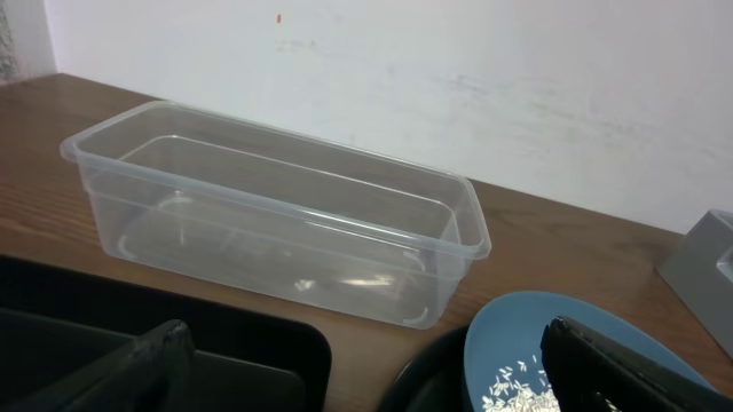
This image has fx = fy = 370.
Input: Which one is less deep in the scene, pixel column 548, row 354 or pixel column 289, row 250? Use a full sentence.
Output: Of pixel column 289, row 250 and pixel column 548, row 354, the one nearer the lens is pixel column 548, row 354.
Input: What's the camera's distance to pixel column 112, row 36? A rough figure will do. Use a full sentence.
Output: Pixel column 112, row 36 appears at a camera distance of 0.58 meters.
Input: How far away does pixel column 396, row 68 sit from the point where this was shot? A rough figure will do. Use a full sentence.
Output: The z-distance from the camera to pixel column 396, row 68 is 0.55 meters.
Input: Camera-to-pixel column 133, row 256 range? A rough figure will do. Use a full sentence.
Output: From the viewpoint of this photo, pixel column 133, row 256 is 0.31 meters away.
Input: What depth does the camera see pixel column 580, row 68 at? A rough figure will do. Use a full sentence.
Output: Looking through the camera, pixel column 580, row 68 is about 0.53 meters away.
Input: depth from camera for pixel column 345, row 66
A rough figure will do. Use a full sentence.
Output: Relative to the camera, pixel column 345, row 66 sits at a depth of 0.56 meters.
